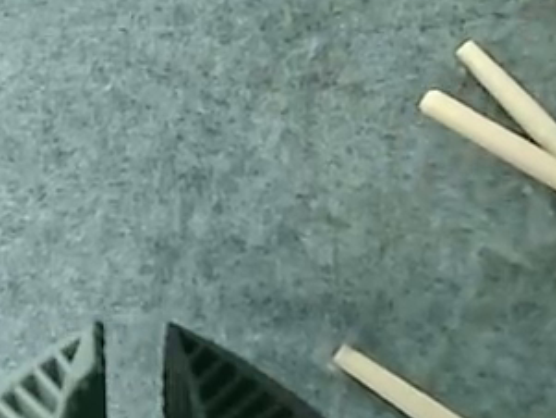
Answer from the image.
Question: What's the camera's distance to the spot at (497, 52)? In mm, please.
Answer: Approximately 193 mm

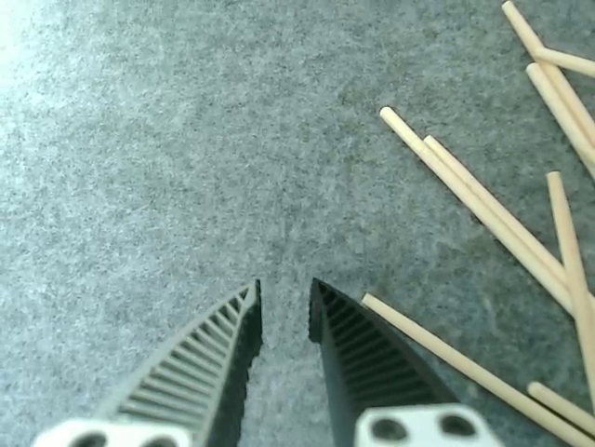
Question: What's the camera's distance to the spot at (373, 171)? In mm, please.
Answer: Approximately 185 mm

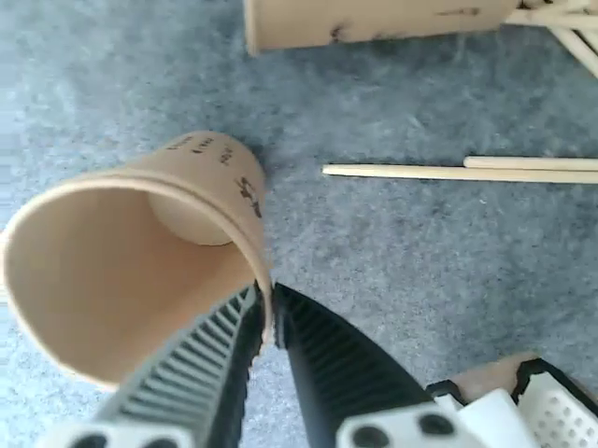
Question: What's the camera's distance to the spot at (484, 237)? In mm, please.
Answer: Approximately 216 mm

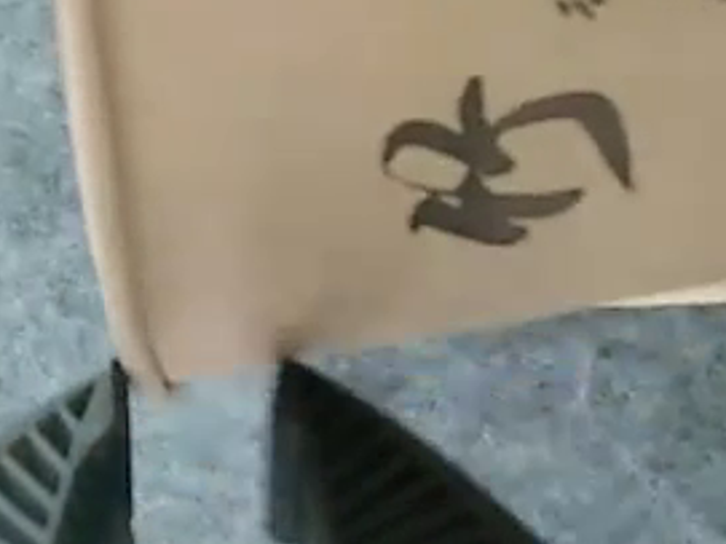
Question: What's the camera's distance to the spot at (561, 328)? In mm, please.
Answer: Approximately 191 mm

